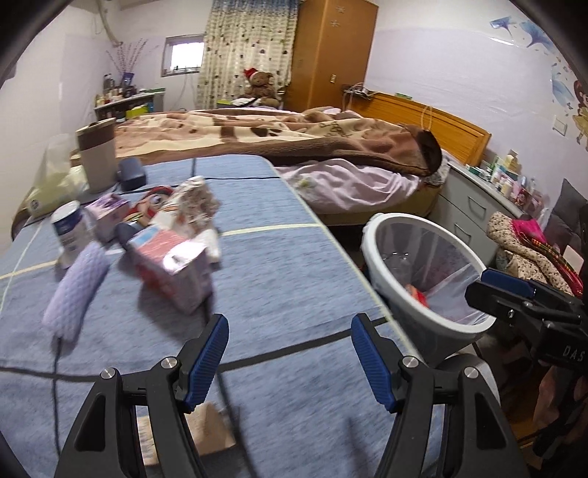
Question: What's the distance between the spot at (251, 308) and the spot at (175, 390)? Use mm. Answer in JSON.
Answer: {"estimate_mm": 129}

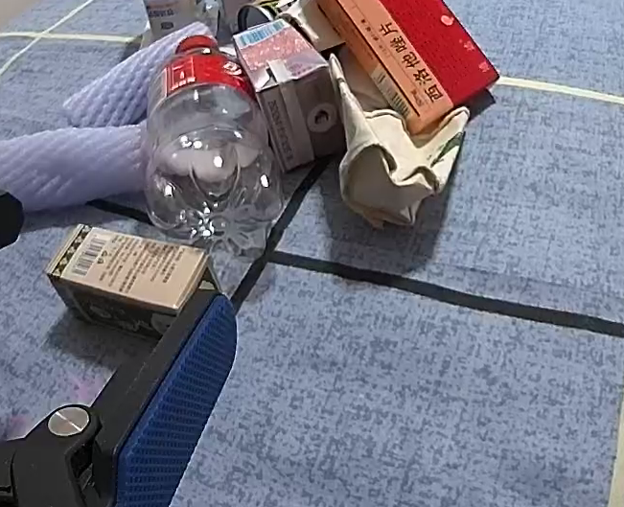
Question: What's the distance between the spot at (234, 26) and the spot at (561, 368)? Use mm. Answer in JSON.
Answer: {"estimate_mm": 323}

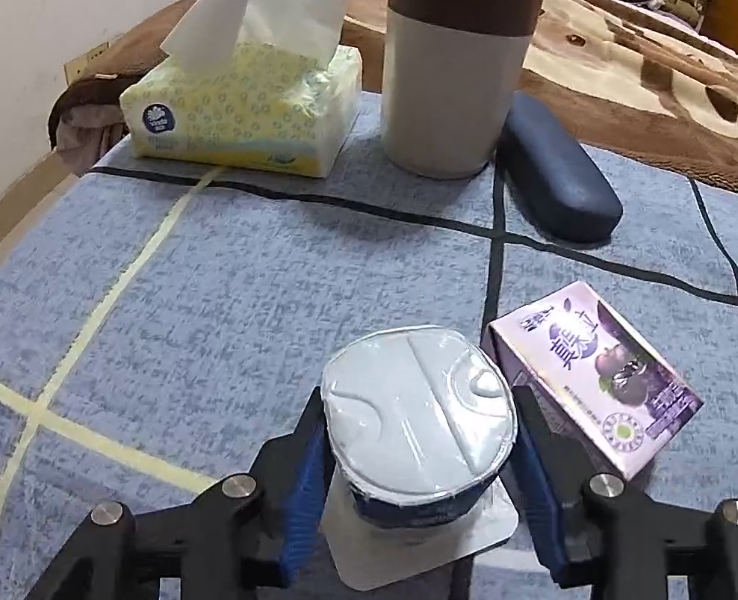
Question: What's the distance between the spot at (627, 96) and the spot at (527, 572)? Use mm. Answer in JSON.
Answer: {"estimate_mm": 636}

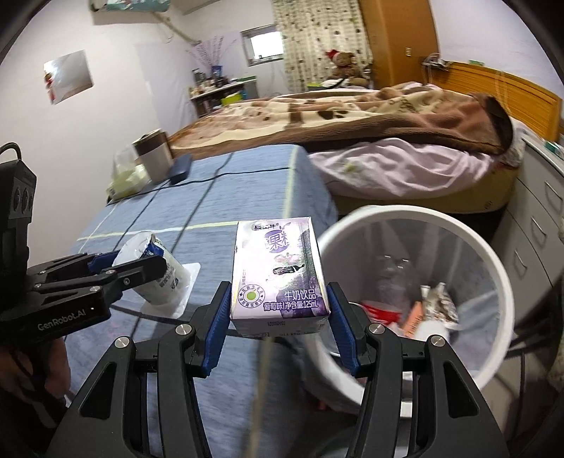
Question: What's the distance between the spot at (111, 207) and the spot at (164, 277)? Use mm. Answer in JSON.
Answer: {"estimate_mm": 526}

